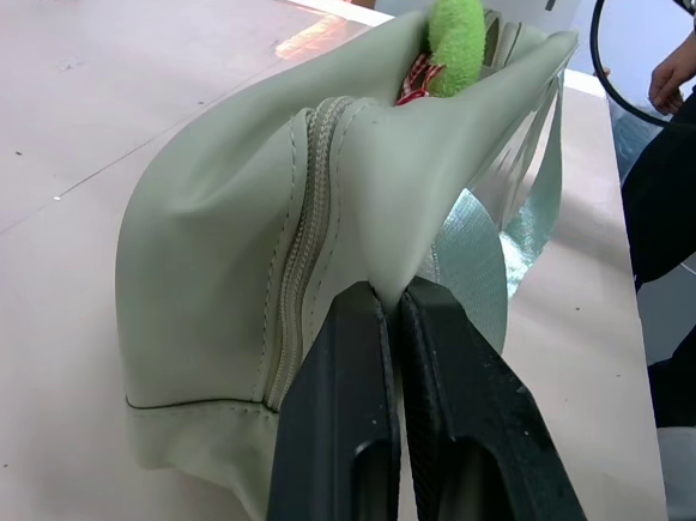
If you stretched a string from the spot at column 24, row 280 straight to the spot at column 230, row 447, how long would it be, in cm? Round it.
About 18 centimetres
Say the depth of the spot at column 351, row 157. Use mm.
About 99 millimetres
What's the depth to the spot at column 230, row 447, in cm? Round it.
About 14 centimetres
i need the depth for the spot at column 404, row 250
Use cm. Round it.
About 9 centimetres
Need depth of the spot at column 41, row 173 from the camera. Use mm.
About 313 millimetres
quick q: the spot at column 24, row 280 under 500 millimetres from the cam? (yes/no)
Yes
